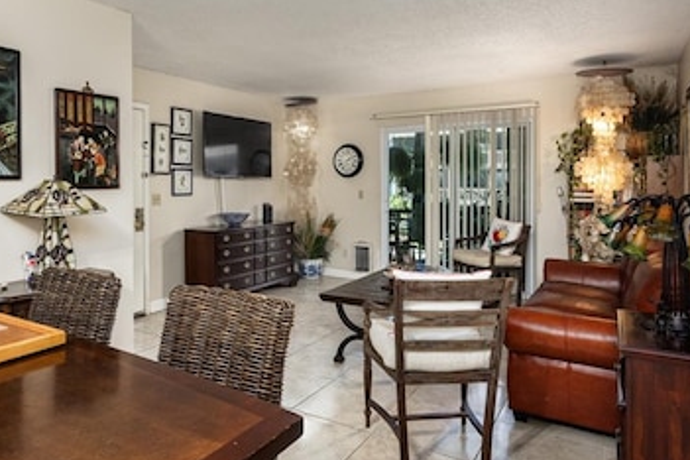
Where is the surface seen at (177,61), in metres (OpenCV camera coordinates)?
(-1.60, -1.60, 4.60)

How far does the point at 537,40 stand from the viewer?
165 inches

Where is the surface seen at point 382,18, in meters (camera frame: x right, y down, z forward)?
(0.24, -1.49, 3.55)

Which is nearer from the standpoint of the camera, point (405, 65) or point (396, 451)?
point (396, 451)

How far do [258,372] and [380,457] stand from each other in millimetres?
1381

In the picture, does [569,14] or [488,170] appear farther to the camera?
[488,170]

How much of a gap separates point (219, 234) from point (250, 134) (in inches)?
60.6

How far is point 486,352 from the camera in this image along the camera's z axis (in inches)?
93.4

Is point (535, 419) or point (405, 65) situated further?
point (405, 65)

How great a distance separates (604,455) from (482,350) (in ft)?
2.74

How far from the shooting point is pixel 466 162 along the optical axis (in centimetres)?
618

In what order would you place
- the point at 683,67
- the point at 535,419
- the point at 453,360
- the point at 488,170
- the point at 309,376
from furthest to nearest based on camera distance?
the point at 488,170, the point at 683,67, the point at 309,376, the point at 535,419, the point at 453,360

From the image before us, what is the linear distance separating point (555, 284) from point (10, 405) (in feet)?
12.8

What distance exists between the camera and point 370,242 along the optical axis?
6.79 meters

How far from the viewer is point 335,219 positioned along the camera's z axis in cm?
695

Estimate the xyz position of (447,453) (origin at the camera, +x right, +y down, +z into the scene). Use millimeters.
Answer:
(463, 1052, 2595)

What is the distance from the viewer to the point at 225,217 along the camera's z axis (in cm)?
574

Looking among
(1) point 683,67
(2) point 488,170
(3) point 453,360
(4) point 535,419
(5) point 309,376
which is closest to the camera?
(3) point 453,360

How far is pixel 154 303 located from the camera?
200 inches

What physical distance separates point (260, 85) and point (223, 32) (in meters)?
2.11

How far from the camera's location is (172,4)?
3.14m

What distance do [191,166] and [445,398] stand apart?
3627 millimetres

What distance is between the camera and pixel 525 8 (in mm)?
3438
